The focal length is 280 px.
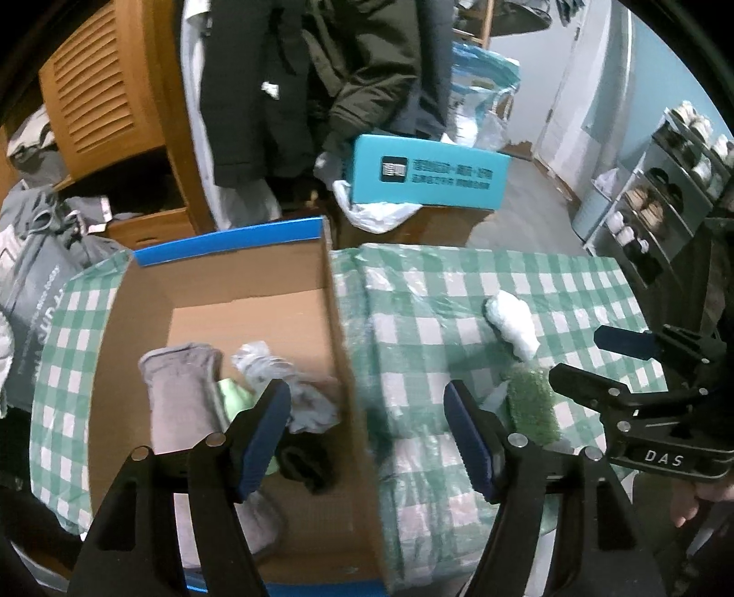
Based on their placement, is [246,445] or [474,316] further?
[474,316]

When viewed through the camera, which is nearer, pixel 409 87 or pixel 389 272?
pixel 389 272

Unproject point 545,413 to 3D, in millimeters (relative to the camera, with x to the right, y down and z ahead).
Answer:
(223, 127, 278)

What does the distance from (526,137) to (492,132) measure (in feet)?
4.565

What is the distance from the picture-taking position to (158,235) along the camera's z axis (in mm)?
668

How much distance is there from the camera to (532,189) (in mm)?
1283

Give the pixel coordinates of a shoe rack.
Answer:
[665, 184]

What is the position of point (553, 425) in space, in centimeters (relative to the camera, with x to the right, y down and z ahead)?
(23.9, 14.6, 27.5)

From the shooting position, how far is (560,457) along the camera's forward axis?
0.063 m

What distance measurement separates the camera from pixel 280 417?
0.099 m

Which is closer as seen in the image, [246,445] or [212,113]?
[246,445]

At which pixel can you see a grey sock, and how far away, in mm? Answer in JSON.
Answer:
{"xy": [179, 391], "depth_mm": 191}

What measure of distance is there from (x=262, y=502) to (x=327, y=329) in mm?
198

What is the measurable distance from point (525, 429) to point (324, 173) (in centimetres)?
62.7

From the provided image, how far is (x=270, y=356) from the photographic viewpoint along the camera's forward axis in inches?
9.83

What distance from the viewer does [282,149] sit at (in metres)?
0.473

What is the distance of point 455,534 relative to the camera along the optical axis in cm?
19.9

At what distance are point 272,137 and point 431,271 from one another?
40.7 cm

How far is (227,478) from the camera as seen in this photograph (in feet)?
0.199

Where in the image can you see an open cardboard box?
(332, 317)

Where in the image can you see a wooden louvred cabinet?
(101, 87)

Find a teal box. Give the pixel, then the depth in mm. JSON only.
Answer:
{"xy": [427, 175], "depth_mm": 495}

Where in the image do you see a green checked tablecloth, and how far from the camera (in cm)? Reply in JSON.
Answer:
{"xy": [436, 285], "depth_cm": 36.2}
